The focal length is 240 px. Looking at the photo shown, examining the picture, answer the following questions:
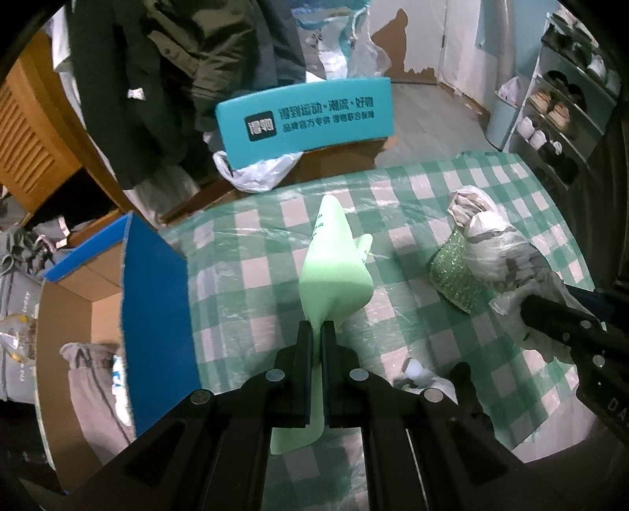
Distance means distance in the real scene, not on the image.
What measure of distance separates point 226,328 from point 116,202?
67.5 cm

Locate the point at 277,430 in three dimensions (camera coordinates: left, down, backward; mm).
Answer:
(20, 95, -113)

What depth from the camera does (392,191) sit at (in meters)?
0.299

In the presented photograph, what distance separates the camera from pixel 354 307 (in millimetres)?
136

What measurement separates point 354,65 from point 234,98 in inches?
9.83

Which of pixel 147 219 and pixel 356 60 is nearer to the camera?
pixel 356 60

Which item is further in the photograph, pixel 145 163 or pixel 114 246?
pixel 145 163

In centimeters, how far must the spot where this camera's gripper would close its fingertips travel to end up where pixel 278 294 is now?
12.9

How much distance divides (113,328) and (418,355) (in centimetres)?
40.1

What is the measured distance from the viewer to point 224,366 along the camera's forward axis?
8.39 inches

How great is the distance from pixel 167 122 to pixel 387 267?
0.490 m

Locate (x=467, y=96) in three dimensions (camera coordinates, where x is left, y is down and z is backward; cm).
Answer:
(-105.5, -115.4, -108.8)

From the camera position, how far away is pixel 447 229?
0.282 m

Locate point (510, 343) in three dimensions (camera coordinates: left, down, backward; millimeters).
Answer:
(-239, 95, -207)

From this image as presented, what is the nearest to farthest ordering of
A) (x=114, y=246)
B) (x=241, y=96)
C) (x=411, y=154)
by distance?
(x=114, y=246) < (x=241, y=96) < (x=411, y=154)

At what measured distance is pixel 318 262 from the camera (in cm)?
13.6

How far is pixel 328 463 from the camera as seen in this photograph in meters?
0.170

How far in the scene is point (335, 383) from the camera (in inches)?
3.00

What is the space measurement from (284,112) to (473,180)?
1.116 ft

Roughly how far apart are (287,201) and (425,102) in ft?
4.621

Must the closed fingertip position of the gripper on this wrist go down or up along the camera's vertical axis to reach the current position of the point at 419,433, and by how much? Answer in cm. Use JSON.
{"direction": "down", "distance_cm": 1.8}

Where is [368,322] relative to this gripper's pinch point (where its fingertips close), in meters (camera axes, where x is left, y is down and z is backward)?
(-0.058, 0.026, -0.111)

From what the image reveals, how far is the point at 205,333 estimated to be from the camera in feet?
0.761

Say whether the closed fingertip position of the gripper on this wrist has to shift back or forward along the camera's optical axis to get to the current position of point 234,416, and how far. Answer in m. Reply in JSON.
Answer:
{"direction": "back", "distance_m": 0.072}

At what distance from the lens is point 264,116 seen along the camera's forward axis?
36.2 cm

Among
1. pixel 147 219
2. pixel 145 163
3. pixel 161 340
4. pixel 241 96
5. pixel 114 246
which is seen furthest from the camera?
pixel 147 219

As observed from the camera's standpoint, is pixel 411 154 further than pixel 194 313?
Yes
